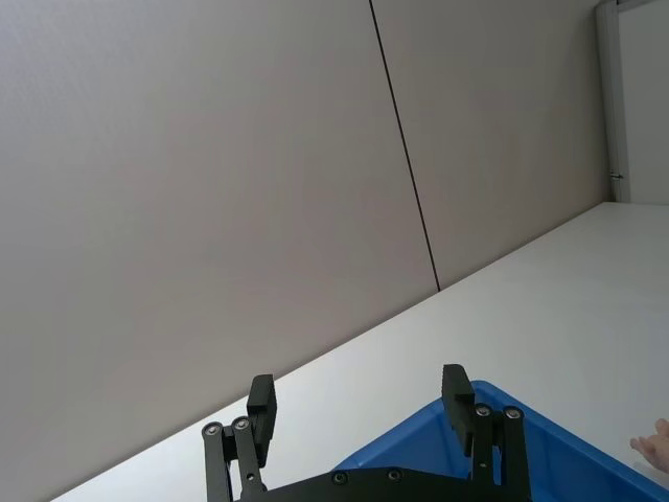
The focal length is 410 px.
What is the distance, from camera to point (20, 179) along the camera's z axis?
0.404m

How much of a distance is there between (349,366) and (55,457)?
0.346m

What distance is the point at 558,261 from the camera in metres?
0.639

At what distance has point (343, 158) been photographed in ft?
1.827

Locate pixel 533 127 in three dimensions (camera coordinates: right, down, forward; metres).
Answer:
(0.337, -0.201, 0.698)

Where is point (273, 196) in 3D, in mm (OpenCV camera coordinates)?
(-80, -62, 522)

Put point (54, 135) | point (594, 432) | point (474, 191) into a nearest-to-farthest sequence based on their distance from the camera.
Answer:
point (594, 432) < point (54, 135) < point (474, 191)

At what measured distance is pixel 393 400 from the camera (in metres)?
0.454

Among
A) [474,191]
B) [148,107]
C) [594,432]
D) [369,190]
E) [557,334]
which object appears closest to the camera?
[594,432]

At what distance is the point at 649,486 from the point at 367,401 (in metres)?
0.277

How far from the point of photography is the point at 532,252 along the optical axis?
69.3cm

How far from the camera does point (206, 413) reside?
1.713 ft

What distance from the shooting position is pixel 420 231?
63.3cm

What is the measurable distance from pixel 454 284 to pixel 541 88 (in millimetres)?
368

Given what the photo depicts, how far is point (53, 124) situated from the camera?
0.411 meters

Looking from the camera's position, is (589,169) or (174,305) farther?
(589,169)

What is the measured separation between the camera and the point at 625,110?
70.5cm

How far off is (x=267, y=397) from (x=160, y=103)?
39.7cm

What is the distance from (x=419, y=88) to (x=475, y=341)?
1.180 ft

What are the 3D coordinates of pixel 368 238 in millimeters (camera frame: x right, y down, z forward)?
(46, -8, 593)

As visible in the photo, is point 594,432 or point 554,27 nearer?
point 594,432

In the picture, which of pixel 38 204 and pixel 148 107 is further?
pixel 148 107

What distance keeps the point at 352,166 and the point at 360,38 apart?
169mm
